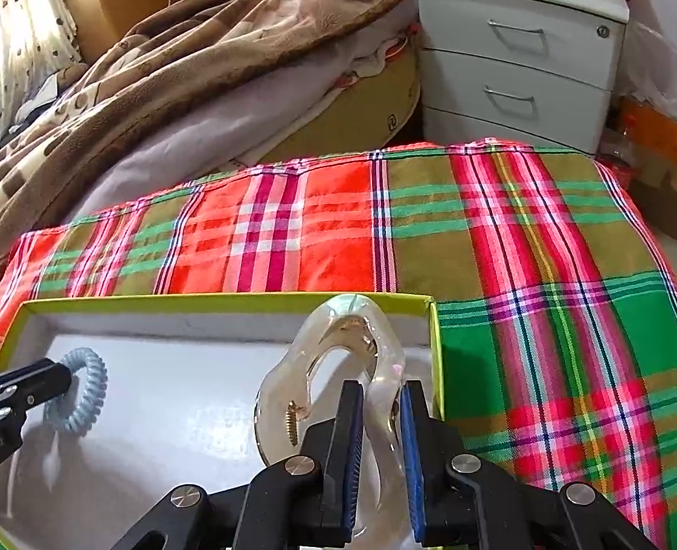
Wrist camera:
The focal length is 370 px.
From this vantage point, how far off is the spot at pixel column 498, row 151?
9.1 in.
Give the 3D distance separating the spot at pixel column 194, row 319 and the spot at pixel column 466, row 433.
Looks like 5.3 in.
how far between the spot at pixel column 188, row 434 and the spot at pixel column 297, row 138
Looks like 20.6 in.
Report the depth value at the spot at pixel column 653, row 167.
25.0 in from the camera.
